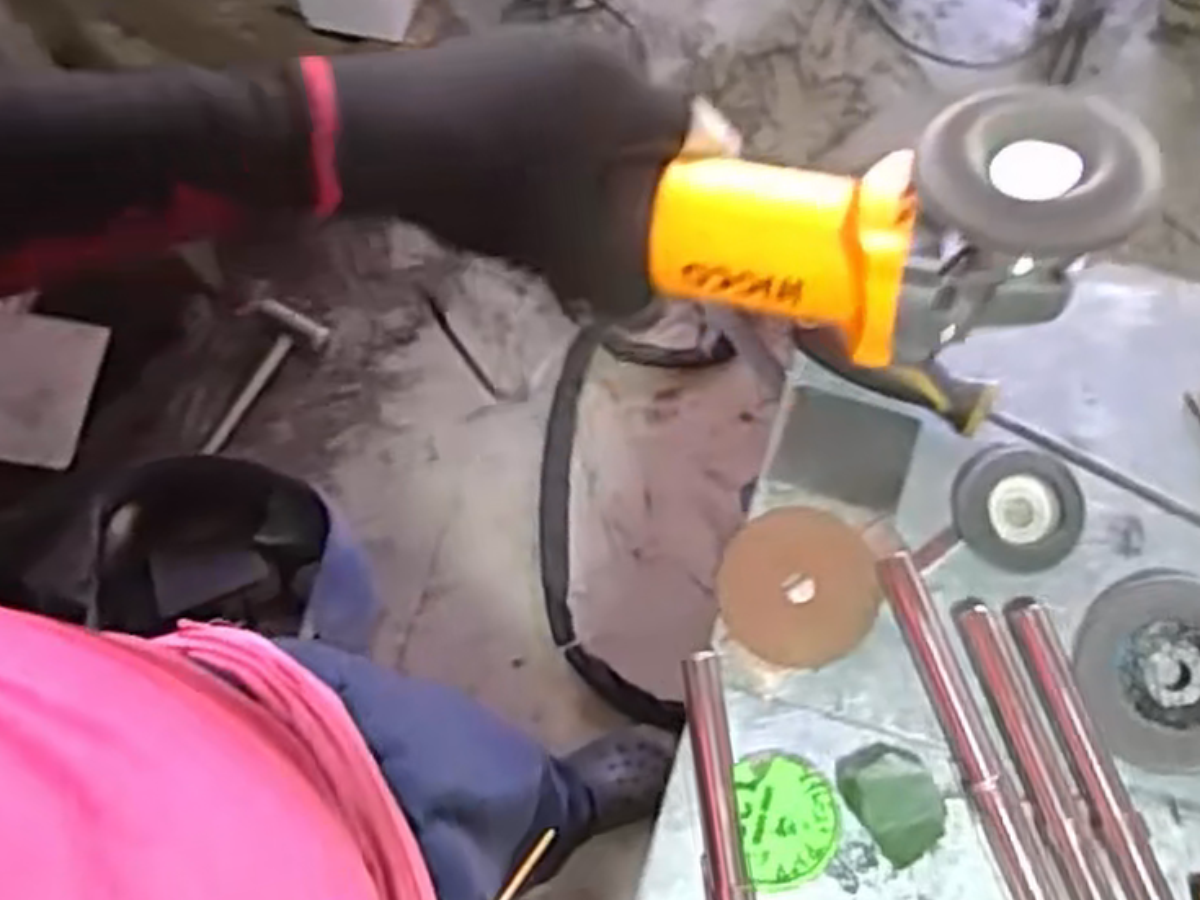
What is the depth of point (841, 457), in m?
0.627
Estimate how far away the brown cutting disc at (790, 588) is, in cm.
61.0
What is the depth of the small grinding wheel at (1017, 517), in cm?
61.6
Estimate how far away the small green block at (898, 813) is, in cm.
57.4
